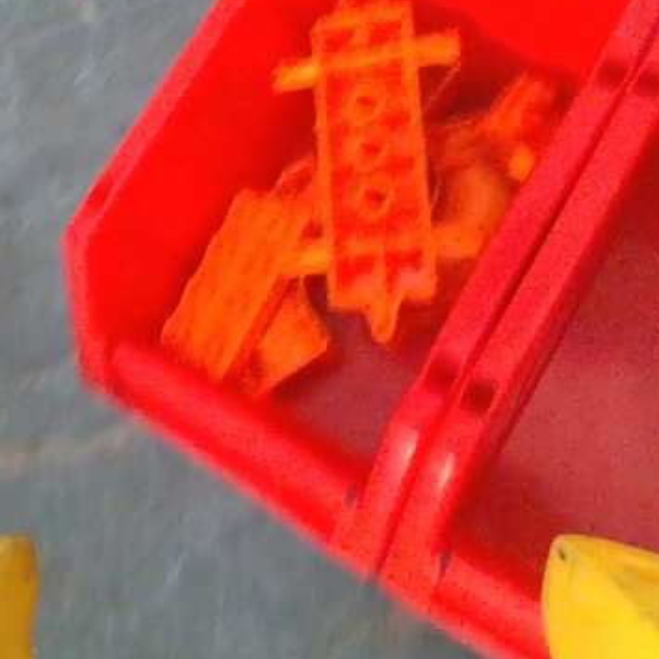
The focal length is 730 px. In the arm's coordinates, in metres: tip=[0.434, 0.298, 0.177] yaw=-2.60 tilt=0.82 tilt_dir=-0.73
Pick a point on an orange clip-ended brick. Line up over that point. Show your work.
Orange clip-ended brick: at (366, 58)
Where the gripper would land: (411, 555)
Offset right in the image ≈ -0.007 m
Offset up in the image ≈ 0.151 m
Image right, in the arm's axes = (cos(yaw), sin(yaw)) = (cos(-2.60), sin(-2.60)) = (-0.857, -0.516)
Image up, in the arm's axes = (-sin(yaw), cos(yaw)) = (0.516, -0.857)
Move = offset right * image right + offset up * image up = -0.007 * (-0.857, -0.516) + 0.151 * (0.516, -0.857) = (0.084, -0.126) m
Goal = tip + move = (0.434, 0.298) + (0.084, -0.126) = (0.518, 0.172) m
Distance to move = sqrt(0.084^2 + (-0.126)^2) = 0.151 m
Lined up before moving (within 0.02 m)? 0.151 >= 0.02, so no
